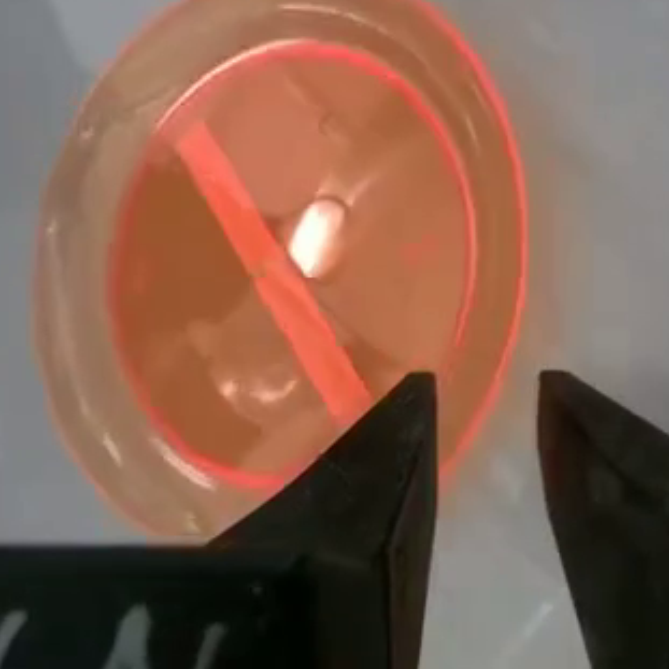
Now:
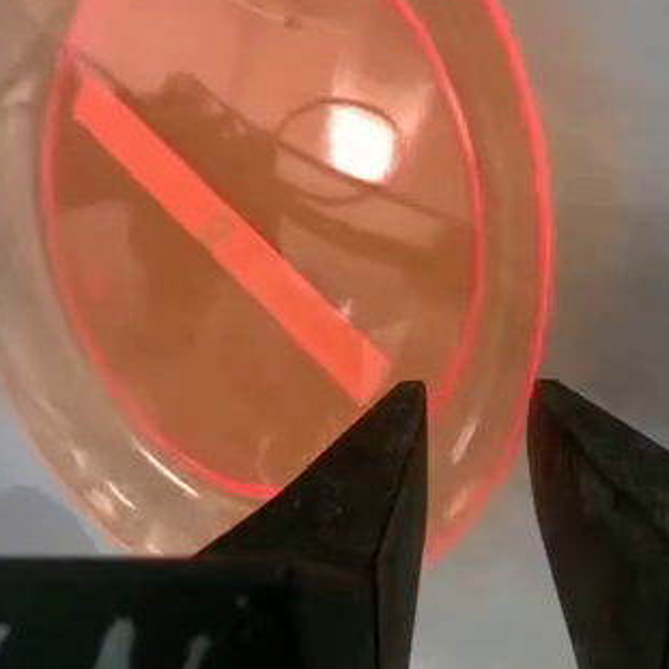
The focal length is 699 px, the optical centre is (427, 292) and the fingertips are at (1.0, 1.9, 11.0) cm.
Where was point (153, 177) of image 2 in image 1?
[222, 204]
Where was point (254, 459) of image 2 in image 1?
[243, 452]
